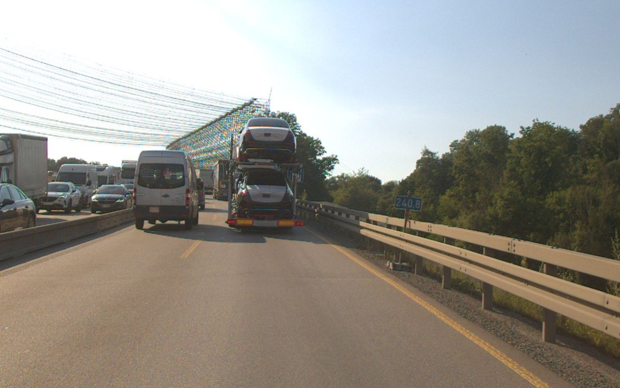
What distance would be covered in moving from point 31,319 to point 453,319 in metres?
4.82

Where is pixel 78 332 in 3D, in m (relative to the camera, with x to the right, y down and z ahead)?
(-2.40, 1.37, 7.37)

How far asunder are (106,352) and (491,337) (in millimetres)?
3780

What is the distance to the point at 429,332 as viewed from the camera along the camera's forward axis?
7.60 meters

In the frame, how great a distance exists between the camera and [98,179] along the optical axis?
47.6 metres

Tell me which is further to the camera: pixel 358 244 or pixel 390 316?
pixel 358 244

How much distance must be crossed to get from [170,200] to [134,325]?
16196 millimetres

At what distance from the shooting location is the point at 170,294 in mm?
10022

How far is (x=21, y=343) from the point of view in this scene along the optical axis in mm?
6705

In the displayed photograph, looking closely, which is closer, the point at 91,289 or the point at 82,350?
the point at 82,350

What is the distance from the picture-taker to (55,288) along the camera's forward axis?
33.8 feet

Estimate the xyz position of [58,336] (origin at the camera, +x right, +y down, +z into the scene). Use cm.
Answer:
(-252, 136, 713)

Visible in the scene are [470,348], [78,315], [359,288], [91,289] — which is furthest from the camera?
[359,288]

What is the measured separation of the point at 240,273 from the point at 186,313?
4148 mm

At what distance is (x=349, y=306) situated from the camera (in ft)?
30.1

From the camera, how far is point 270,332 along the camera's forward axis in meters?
7.47

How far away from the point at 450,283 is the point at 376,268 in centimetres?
228

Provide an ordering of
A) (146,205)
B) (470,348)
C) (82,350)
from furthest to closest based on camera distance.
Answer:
(146,205) → (470,348) → (82,350)

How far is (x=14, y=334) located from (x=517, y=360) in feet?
16.0

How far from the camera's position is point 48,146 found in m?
32.3

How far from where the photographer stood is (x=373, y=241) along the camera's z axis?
734 inches

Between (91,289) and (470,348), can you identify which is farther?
(91,289)

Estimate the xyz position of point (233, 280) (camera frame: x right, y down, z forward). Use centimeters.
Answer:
(-124, 133, 1154)
